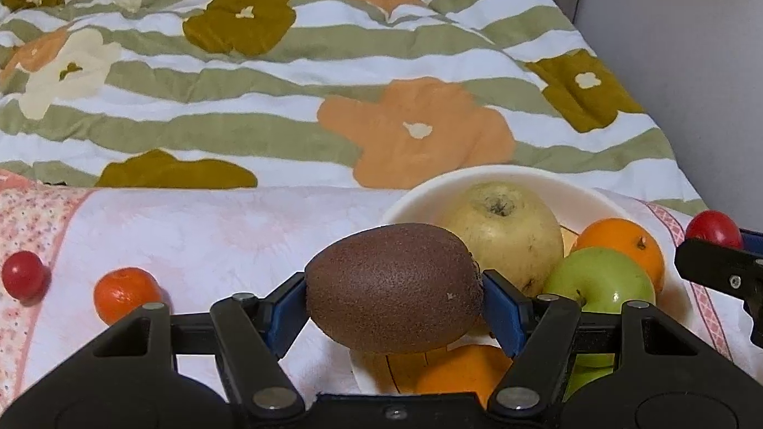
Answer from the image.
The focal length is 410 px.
- Report the depth value at the striped flowered quilt at (275, 75).
- 25.7 inches
- Does the brown kiwi at (398, 287) stretch wider than 3 inches? Answer yes or no.
- No
- Camera-to-brown kiwi at (398, 287) range?
- 4.9 inches
